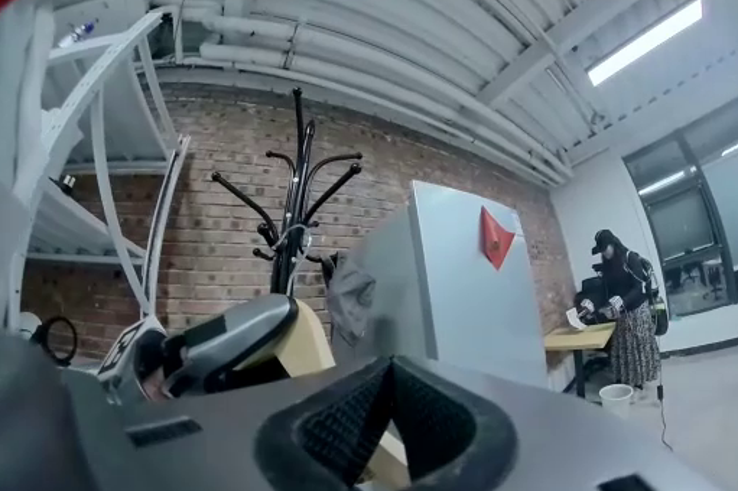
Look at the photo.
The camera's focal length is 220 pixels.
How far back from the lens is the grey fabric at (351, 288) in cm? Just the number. 46.6
